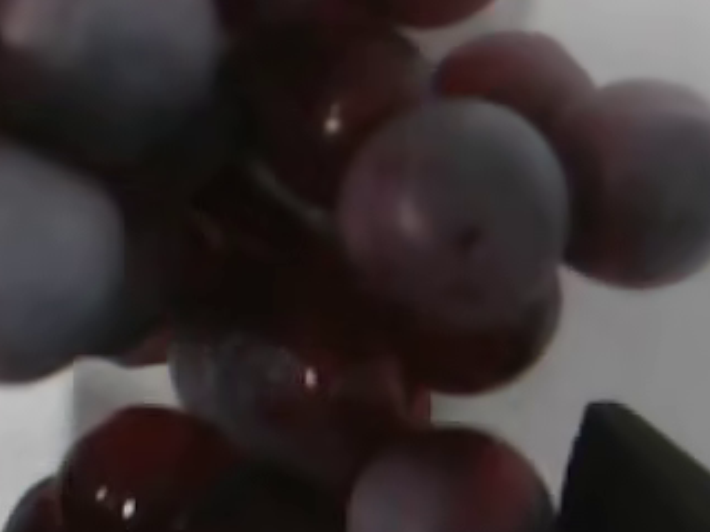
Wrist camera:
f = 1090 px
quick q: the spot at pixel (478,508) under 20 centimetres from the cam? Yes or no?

Yes

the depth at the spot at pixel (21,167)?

6.0 centimetres

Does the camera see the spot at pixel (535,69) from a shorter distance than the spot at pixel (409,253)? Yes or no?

No

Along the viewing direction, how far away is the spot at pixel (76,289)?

6.1 centimetres

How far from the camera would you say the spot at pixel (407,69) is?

8.5 centimetres

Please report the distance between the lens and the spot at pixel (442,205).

7.0 centimetres

